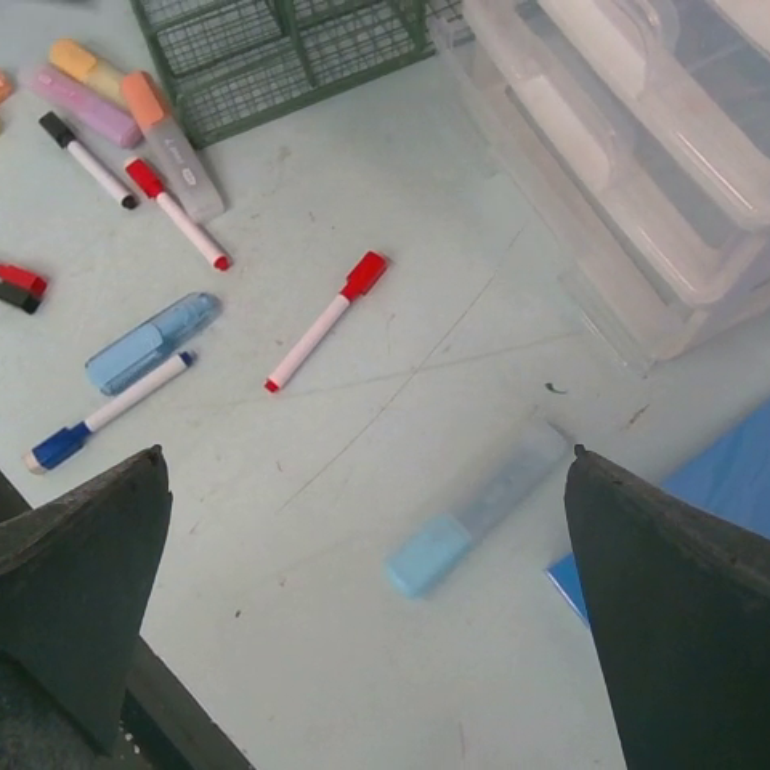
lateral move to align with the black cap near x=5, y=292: 229mm to the left
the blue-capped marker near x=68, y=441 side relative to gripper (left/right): left
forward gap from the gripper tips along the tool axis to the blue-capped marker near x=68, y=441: 144mm
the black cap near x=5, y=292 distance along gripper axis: 237mm
